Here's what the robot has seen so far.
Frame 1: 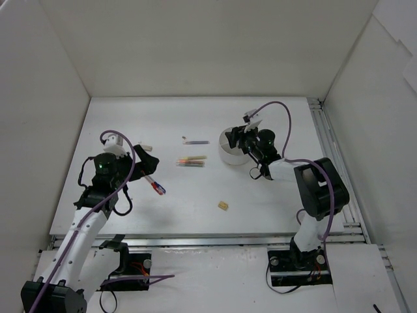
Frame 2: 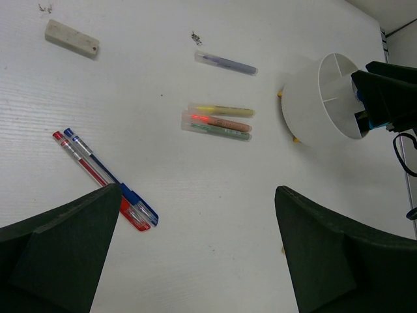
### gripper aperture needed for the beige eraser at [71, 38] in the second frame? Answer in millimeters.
About 24 millimeters

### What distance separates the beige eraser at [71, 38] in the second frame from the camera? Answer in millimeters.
About 288 millimeters

